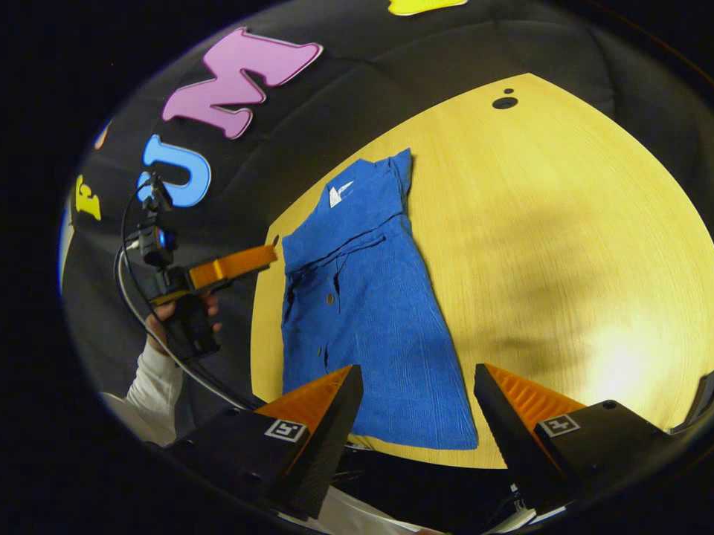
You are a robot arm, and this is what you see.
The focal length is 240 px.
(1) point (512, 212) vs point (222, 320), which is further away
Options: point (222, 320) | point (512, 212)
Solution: point (222, 320)
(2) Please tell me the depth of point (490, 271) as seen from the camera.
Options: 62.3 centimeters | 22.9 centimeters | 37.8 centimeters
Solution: 22.9 centimeters
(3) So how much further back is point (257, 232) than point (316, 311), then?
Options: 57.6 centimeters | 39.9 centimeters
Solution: 57.6 centimeters
